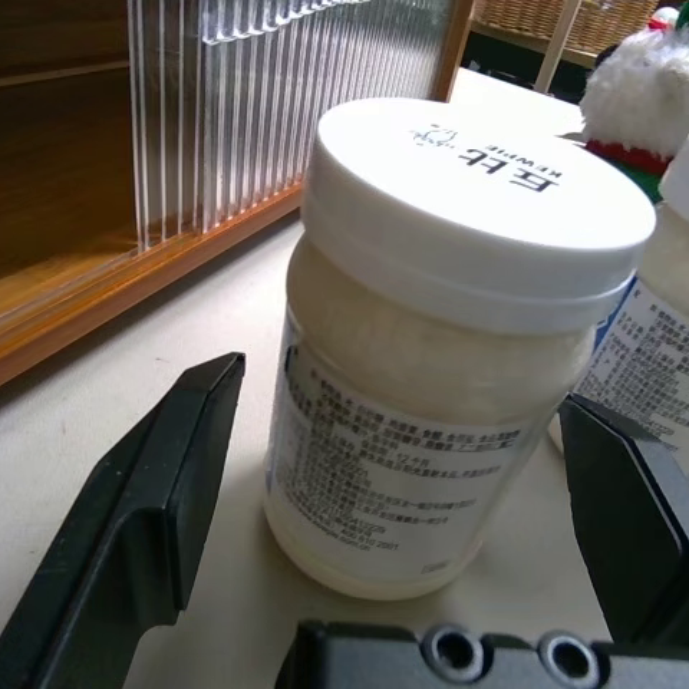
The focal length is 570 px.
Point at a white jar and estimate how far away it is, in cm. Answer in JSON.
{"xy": [464, 254], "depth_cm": 7.0}
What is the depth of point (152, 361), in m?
0.176
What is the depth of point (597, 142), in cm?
25.8
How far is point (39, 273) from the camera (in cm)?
18.3
